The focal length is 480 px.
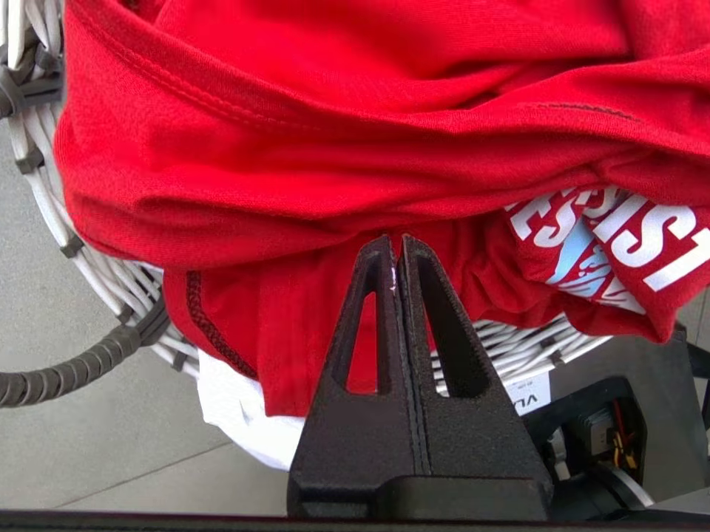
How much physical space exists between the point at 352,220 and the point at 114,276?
5.18 inches

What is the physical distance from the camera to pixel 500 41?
0.422 ft

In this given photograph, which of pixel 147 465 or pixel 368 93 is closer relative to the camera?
pixel 368 93

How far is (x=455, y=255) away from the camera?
7.64 inches

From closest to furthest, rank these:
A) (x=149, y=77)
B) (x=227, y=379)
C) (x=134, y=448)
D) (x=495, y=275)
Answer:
(x=149, y=77)
(x=495, y=275)
(x=227, y=379)
(x=134, y=448)

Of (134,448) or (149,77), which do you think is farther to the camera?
(134,448)

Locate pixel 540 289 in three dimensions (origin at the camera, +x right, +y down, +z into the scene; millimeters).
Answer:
(76, 10, 198)

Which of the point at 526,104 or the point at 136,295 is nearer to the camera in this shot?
the point at 526,104

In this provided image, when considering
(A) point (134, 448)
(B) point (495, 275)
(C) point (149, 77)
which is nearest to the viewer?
(C) point (149, 77)

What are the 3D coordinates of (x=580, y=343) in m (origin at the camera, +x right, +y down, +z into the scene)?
(0.142, 0.049, 0.303)

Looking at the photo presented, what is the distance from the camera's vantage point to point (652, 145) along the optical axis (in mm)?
125

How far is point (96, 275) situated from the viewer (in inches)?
8.32

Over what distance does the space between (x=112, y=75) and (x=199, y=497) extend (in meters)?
0.84

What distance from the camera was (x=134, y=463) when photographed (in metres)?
0.73

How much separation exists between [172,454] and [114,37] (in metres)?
0.75

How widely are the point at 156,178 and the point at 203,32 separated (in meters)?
0.04

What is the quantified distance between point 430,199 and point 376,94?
0.04 metres

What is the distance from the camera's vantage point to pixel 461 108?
137mm

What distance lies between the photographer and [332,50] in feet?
0.43

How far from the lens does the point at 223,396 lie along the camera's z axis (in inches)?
10.15

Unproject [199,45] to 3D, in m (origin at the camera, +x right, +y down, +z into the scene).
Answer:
(-0.041, -0.058, 0.127)

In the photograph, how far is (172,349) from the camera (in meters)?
0.25

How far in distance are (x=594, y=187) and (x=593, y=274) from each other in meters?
0.04
